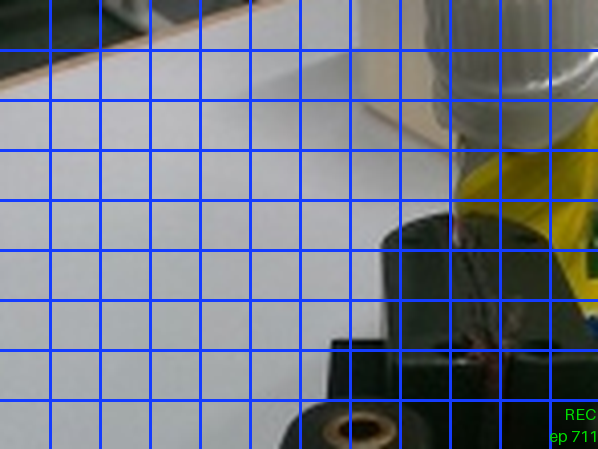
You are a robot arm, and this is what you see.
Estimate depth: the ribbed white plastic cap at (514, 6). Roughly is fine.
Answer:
0.10 metres
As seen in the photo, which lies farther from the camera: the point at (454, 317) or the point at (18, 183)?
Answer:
the point at (18, 183)
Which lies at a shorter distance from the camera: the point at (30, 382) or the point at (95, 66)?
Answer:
the point at (30, 382)
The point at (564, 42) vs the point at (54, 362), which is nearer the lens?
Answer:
the point at (564, 42)
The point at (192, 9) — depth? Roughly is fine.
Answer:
2.16 metres
